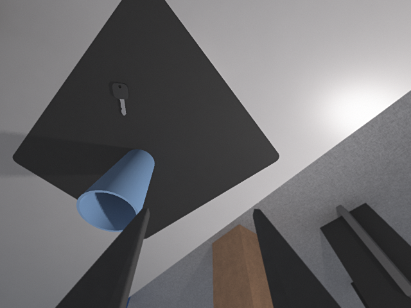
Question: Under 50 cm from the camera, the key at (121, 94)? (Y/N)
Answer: Y.

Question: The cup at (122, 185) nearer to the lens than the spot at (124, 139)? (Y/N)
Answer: Y.

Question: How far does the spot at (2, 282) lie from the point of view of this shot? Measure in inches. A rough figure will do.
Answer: Around 21 in.

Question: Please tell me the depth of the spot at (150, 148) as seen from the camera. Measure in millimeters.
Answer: Around 279 mm.

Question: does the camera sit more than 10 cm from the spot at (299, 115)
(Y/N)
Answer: Y.

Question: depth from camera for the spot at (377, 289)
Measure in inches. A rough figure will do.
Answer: Around 45 in.

